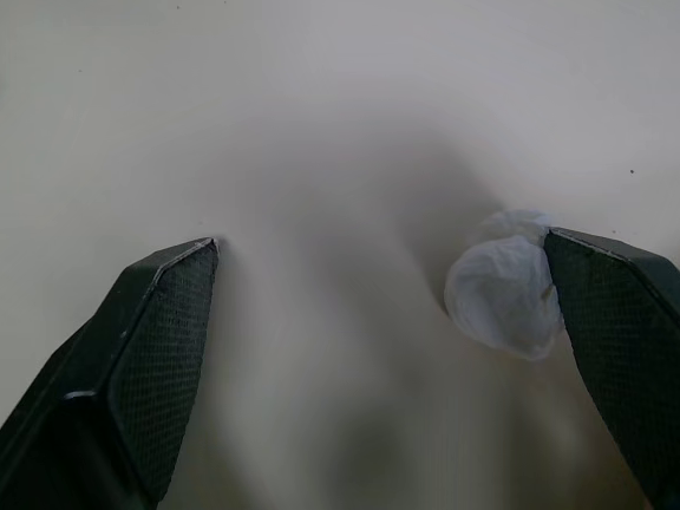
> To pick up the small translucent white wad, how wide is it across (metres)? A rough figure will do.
0.02 m
